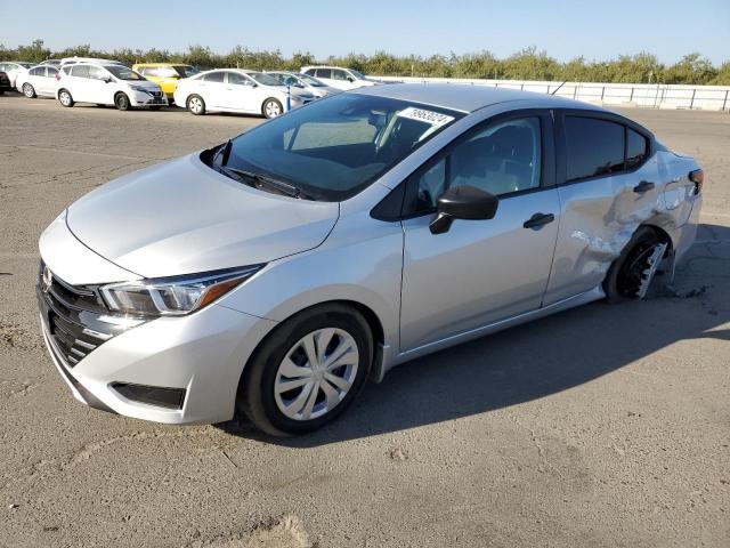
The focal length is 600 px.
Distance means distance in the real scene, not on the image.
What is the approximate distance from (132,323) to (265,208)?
84 cm

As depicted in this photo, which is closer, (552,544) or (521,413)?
(552,544)

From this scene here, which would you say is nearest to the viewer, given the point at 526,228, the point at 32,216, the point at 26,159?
the point at 526,228

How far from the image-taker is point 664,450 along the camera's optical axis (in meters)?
3.01

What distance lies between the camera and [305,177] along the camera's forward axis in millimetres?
3262

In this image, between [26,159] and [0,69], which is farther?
[0,69]

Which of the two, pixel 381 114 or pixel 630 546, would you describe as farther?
pixel 381 114

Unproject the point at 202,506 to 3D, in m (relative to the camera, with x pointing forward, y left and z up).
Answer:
(2.49, 0.68, -0.97)

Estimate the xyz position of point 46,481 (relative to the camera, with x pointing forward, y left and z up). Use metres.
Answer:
(2.57, 1.38, -0.89)

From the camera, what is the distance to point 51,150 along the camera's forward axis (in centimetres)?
1104

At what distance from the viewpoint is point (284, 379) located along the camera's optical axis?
278cm

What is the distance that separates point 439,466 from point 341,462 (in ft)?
1.52

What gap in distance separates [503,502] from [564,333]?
1914 mm

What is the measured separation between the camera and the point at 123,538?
2.30 m

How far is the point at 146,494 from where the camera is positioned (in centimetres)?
253

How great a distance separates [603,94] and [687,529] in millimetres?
36465

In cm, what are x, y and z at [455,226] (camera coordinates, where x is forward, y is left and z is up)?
(317, -48, 25)

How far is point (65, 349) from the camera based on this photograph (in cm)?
269

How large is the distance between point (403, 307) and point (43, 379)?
203 cm

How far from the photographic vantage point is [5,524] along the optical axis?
7.61 ft

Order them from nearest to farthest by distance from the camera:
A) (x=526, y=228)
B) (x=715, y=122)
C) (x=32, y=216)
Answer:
(x=526, y=228), (x=32, y=216), (x=715, y=122)

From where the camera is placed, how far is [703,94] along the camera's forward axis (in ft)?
106

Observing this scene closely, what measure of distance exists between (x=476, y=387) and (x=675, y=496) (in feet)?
3.75
